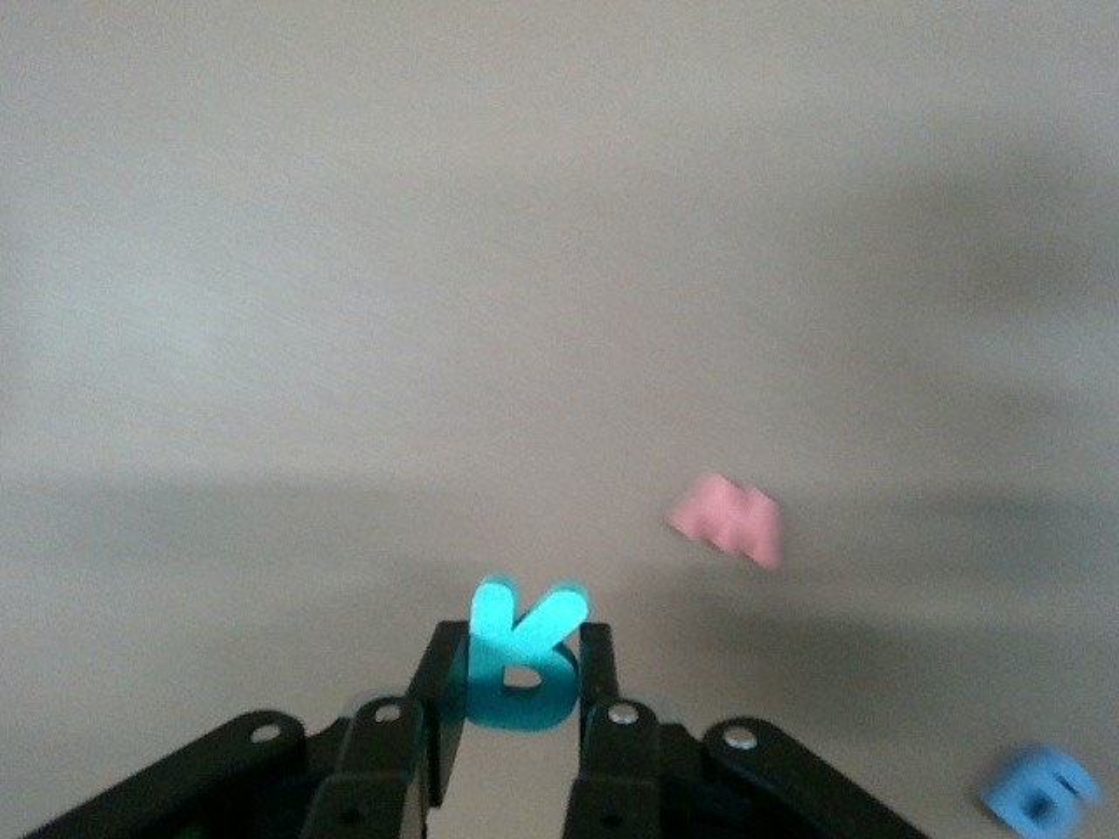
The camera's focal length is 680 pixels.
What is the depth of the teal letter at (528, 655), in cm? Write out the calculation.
True size ≈ 2.4 cm
Edge pixels: (468, 649), (575, 661)
Size in pixels = √((575 - 468)² + (661 - 649)²) = 108 px
Distance from the camera = focal length × true size / size in pixels = 680 × 2.4 / 108 = 15.1 cm
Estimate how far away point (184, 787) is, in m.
0.095
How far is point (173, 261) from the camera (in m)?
0.252
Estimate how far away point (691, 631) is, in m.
0.247
